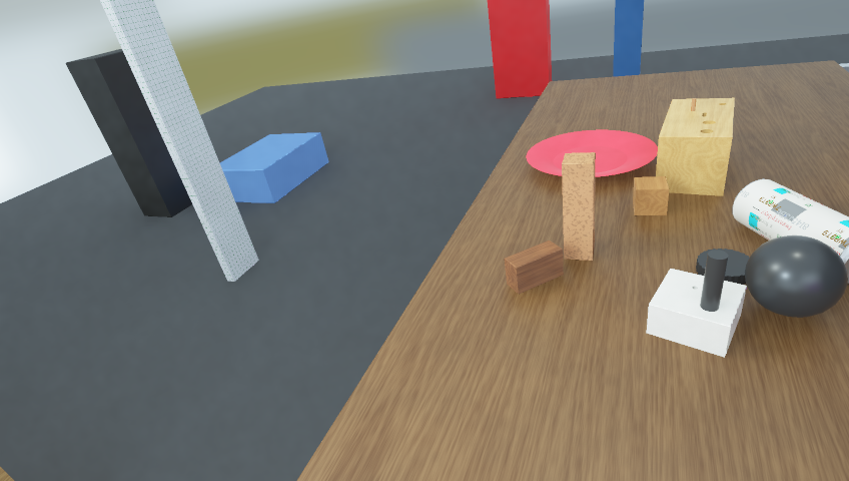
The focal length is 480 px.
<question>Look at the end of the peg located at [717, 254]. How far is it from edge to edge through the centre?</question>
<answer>About 0.5 inches</answer>
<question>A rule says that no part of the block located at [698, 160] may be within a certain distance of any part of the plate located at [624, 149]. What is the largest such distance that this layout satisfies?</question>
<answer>About 0.3 inches</answer>
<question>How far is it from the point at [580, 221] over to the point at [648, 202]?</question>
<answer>About 5.1 inches</answer>
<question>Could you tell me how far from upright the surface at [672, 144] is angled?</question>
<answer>About 0 deg</answer>
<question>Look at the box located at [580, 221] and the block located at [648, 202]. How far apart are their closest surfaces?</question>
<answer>About 3.4 inches</answer>
